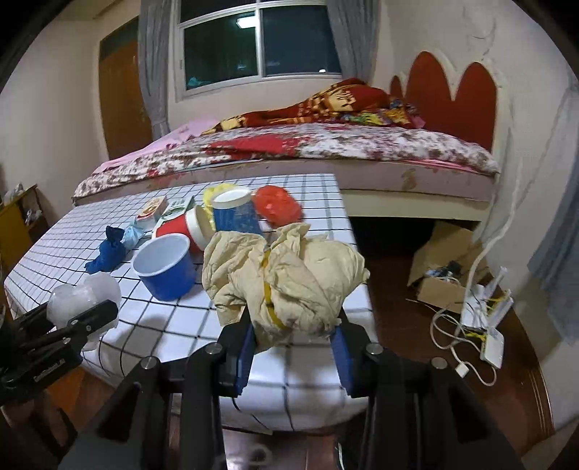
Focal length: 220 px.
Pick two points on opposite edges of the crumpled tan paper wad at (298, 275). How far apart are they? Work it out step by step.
Real span ≈ 8.7 cm
Edges: (210, 299), (363, 259)
Span in pixels = √((363 − 210)² + (299 − 259)²) = 158 px
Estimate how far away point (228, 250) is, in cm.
12.3
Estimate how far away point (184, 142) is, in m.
1.042
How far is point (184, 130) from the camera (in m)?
1.453
